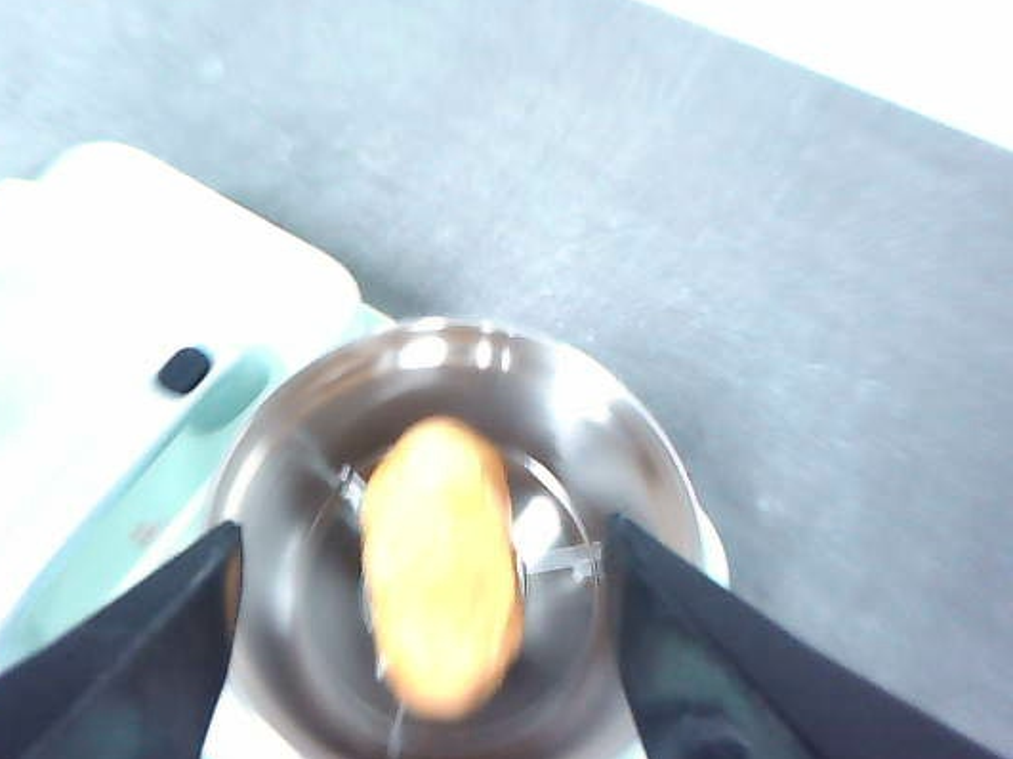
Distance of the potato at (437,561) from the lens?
Estimated at 26.3 centimeters.

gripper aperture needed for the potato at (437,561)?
4.6 centimeters or so.

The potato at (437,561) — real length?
close to 9.3 centimeters

